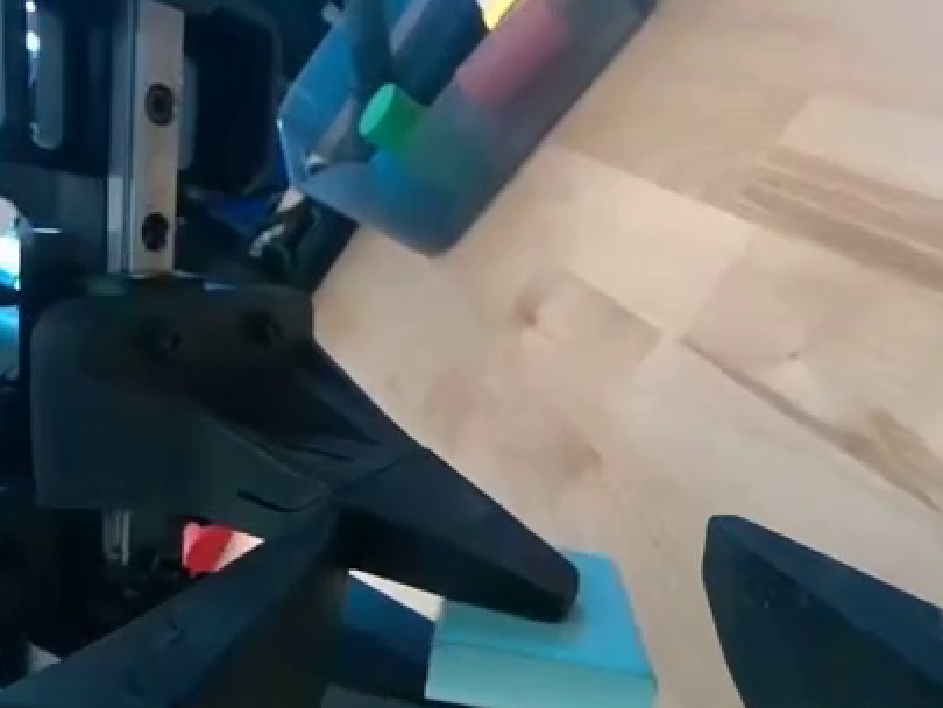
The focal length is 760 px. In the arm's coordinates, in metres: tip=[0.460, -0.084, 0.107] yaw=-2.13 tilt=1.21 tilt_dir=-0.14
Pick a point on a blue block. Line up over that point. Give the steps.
Blue block: at (562, 671)
Going straight down, the gripper lands at: (536, 551)
Offset right in the picture ~ 0.000 m
Offset up in the picture ~ -0.017 m
Picture right, in the arm's axes = (cos(yaw), sin(yaw)) = (cos(-2.13), sin(-2.13)) = (-0.531, -0.848)
Picture up, in the arm's axes = (-sin(yaw), cos(yaw)) = (0.848, -0.531)
Move = offset right * picture right + offset up * picture up = 0.000 * (-0.531, -0.848) + (-0.017) * (0.848, -0.531) = (-0.014, 0.009) m
Target = tip + move = (0.460, -0.084) + (-0.014, 0.009) = (0.446, -0.075) m
Length of the move = sqrt((-0.014)**2 + 0.009**2) = 0.017 m
Lined up to begin with (within 0.02 m)? 0.017 < 0.02, so yes
